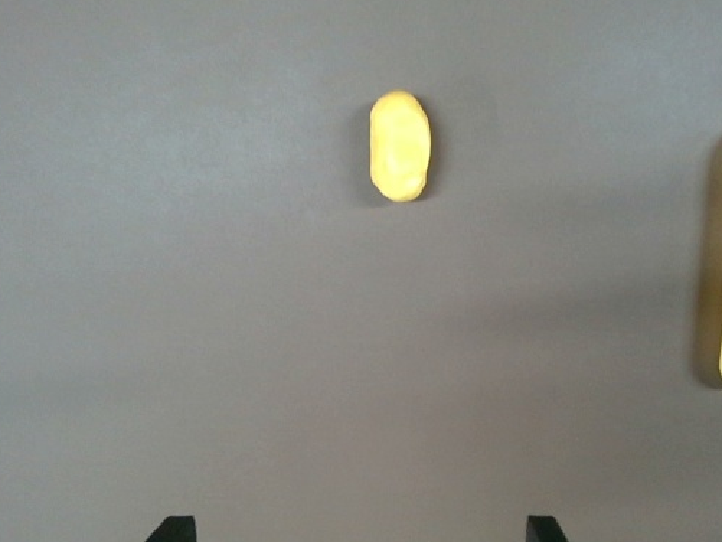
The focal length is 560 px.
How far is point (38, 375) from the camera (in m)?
0.60
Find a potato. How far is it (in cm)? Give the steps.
Pixel: (399, 143)
Opposite edges: (400, 91), (400, 202)
Apparent span = 202 - 91 = 111 px
Actual span ≈ 8.9 cm
Depth = focal length × actual span / apparent span = 560 × 8.9 / 111 = 44.9 cm
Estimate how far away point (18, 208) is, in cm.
54.4
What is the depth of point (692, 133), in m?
0.51
